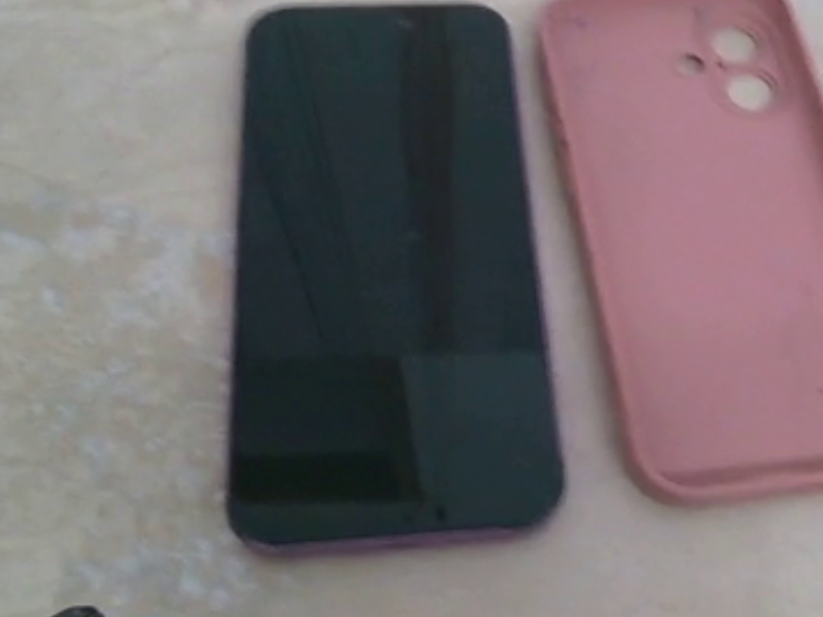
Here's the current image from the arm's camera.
If the photo were rotated a quarter turn clockwise, would the pink case located at (737, 248) end up nearer the top or bottom?
Answer:
bottom
From the viewpoint of someone looking out from the camera, is the pink case located at (737, 248) on their right or left?
Answer:
right
